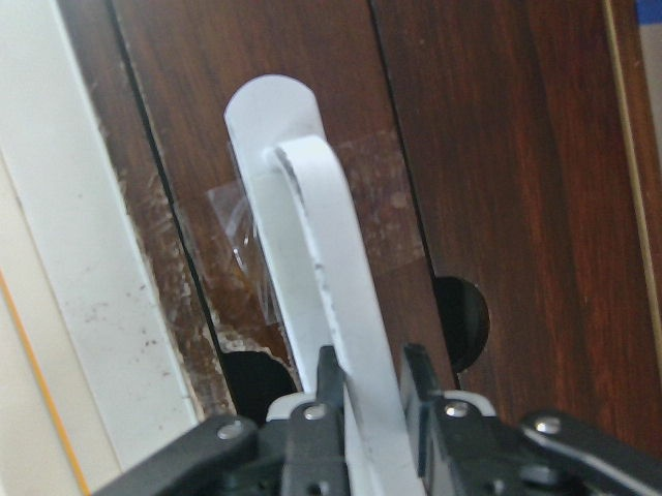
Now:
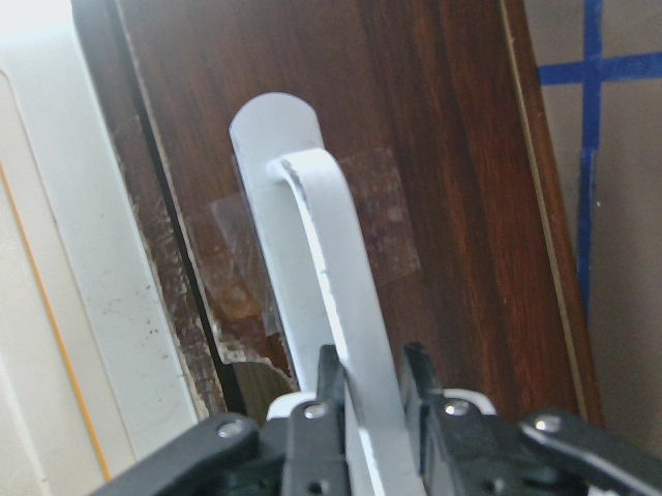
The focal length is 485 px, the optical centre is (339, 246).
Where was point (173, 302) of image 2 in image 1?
[173, 307]
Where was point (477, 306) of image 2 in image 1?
[552, 306]
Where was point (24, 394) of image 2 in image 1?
out of view
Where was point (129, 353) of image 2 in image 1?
[121, 371]
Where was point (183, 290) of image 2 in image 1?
[186, 292]
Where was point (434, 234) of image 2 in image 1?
[502, 216]
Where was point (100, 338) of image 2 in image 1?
[83, 352]
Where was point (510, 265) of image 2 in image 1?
[594, 254]
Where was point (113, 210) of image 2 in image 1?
[94, 189]
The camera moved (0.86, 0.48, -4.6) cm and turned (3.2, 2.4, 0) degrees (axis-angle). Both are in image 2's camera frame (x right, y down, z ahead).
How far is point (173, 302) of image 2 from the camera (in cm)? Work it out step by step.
Match in image 1: (173, 307)
Lens distortion: small
Corrected for the turn = (173, 307) rotated by (-3.2, -2.4, 0) degrees = (148, 336)
Shift in y = 336 - 302 = 34 px
Pixels from centre = 336 - 246 = 90 px
Depth = (focal length * move down - pixels from centre * move ahead) / shift = (485 * 0.48 - 90 * (-4.6)) / 34 = (232.8 - (-414)) / 34 = 646.8 / 34 = 19.0 cm
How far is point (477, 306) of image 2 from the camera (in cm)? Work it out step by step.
Match in image 1: (552, 306)
Lens distortion: small
Corrected for the turn = (552, 306) rotated by (-3.2, -2.4, 0) degrees = (530, 332)
Shift in x = 530 - 477 = 53 px
Pixels from centre = 530 - 339 = 191 px
Depth = (focal length * move right - pixels from centre * move ahead) / shift = (485 * 0.86 - 191 * (-4.6)) / 53 = (417.1 - (-878.6)) / 53 = 1295.7 / 53 = 24.4 cm
